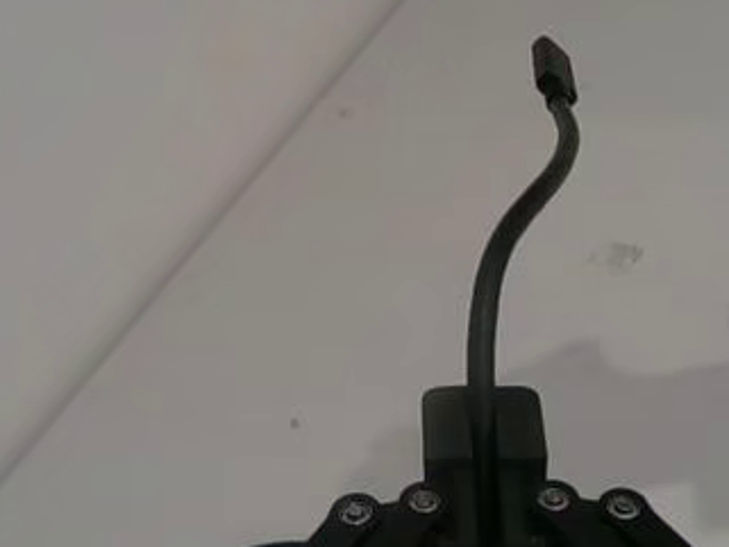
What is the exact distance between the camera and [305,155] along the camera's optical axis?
24.14 inches

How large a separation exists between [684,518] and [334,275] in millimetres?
244

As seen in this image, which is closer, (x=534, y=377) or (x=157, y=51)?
(x=534, y=377)

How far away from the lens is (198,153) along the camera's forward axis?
633 millimetres

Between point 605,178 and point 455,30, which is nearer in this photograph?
point 605,178

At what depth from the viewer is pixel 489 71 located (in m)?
0.60

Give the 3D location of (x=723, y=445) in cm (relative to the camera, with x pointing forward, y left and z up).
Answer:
(33.9, -14.2, -6.8)

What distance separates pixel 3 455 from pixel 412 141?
0.30 metres

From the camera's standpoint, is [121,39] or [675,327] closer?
[675,327]

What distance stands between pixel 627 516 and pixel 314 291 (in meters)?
0.37

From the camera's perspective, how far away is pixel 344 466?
1.307 ft

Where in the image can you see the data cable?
(500,259)

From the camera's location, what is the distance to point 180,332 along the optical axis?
0.52m

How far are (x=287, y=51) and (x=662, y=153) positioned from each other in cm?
32.2

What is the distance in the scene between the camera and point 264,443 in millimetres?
427

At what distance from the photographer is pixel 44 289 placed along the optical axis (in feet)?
1.75

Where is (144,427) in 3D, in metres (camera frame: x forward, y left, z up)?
(0.465, 0.111, -0.079)

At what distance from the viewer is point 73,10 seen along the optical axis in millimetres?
552
